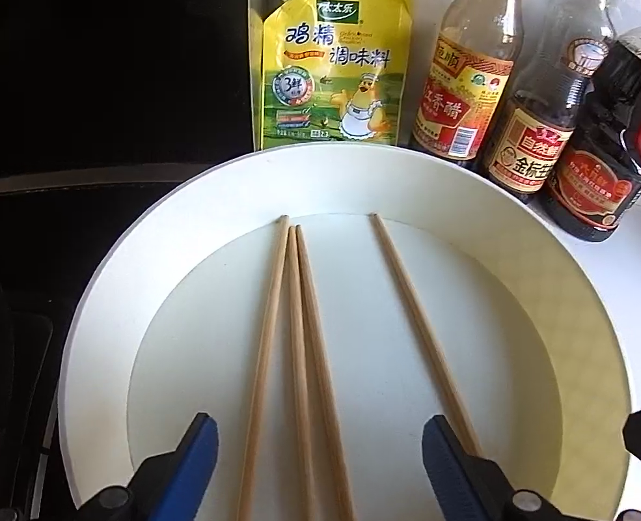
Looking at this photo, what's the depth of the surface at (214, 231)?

24.9cm

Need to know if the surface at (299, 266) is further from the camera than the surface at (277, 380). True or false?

True

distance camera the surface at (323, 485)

17.4cm

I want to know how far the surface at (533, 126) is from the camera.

28.4cm

